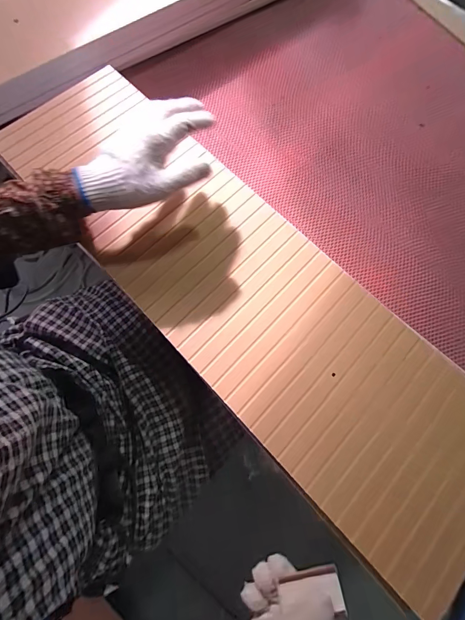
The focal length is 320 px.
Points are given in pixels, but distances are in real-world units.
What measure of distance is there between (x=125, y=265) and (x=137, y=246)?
0.030 metres

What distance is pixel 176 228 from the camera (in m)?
0.417

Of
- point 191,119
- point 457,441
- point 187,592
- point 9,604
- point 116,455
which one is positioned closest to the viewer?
point 9,604

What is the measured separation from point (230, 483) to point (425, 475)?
2.651 ft

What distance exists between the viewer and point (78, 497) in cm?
35.0

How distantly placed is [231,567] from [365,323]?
2.920 feet

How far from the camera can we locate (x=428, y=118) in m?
0.567

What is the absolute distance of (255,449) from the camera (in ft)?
3.658

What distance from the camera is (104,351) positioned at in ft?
1.709

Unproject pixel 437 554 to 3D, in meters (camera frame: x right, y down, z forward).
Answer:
(0.201, 0.233, 0.379)

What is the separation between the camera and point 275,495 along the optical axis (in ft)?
3.510

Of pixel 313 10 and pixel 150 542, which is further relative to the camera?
pixel 313 10

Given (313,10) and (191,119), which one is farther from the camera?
(313,10)

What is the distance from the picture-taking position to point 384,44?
0.574 m

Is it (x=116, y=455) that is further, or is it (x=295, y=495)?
(x=295, y=495)

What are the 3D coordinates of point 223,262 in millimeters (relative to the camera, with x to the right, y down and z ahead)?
(-13, -68, 416)

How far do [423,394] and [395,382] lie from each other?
32mm

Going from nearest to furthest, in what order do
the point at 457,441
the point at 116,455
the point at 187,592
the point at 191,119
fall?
1. the point at 191,119
2. the point at 457,441
3. the point at 116,455
4. the point at 187,592

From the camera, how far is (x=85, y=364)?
1.666 ft

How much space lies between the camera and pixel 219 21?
0.559 metres

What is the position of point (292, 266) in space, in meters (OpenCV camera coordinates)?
(0.078, -0.063, 0.422)

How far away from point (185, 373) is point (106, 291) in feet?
0.667

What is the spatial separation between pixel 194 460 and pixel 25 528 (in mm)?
279
